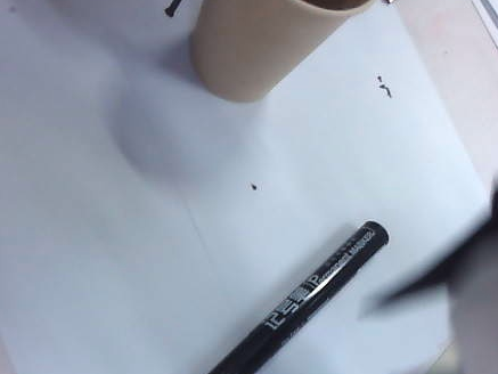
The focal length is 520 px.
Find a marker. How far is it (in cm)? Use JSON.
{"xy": [285, 319], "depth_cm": 25.8}
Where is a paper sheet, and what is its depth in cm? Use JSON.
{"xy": [129, 250], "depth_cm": 24.9}
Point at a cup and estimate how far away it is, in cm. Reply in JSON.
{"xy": [258, 27], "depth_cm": 22.8}
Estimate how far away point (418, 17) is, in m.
0.38
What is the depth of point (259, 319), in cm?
26.8
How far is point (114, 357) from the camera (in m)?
0.23
